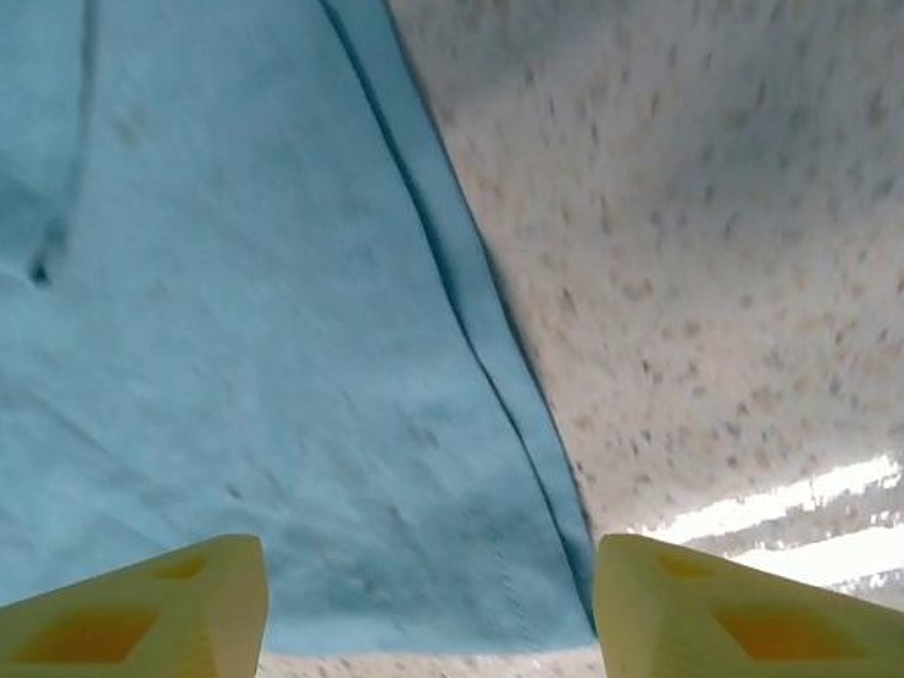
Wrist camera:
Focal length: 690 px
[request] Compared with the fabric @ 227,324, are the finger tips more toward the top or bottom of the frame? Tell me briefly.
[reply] The finger tips are closer to the bottom edge than the fabric @ 227,324.
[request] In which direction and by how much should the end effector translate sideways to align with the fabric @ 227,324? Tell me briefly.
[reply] For the fabric @ 227,324: 0.053 metres left.
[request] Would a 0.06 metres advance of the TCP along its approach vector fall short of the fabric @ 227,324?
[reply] yes
